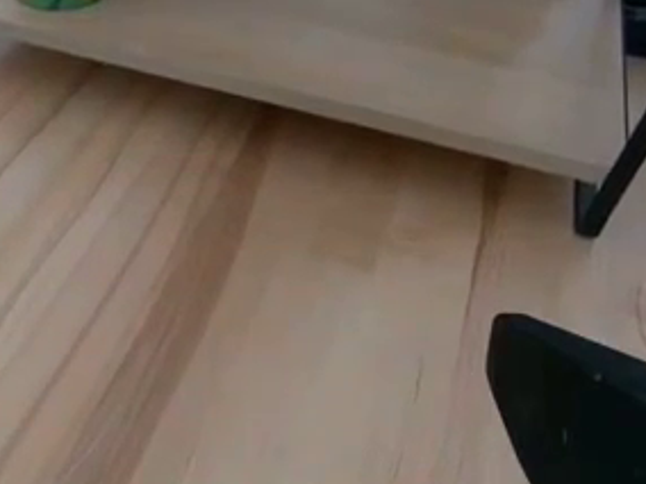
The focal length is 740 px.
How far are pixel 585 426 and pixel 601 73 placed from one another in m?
0.394

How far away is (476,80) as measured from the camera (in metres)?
0.429

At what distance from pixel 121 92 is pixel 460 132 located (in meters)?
0.208

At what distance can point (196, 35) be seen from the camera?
427 millimetres

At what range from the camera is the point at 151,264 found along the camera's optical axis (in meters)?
0.362

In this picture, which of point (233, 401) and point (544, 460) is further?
point (233, 401)

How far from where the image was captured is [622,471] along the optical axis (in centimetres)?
8.8

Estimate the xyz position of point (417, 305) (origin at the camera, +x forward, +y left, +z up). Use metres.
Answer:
(0.371, -0.043, -0.031)

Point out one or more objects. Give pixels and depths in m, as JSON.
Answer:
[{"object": "shelf", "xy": [362, 26], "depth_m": 0.456}]

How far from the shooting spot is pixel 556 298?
38.8 cm

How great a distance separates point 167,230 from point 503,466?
19.1 cm

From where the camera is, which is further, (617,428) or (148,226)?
(148,226)

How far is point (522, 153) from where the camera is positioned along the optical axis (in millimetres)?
397

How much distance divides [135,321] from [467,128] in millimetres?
197

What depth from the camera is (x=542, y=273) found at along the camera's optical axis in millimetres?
399

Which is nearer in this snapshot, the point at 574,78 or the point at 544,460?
the point at 544,460

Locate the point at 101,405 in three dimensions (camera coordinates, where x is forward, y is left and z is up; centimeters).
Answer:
(30.5, 9.5, -7.0)

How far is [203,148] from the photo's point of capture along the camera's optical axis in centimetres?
42.8
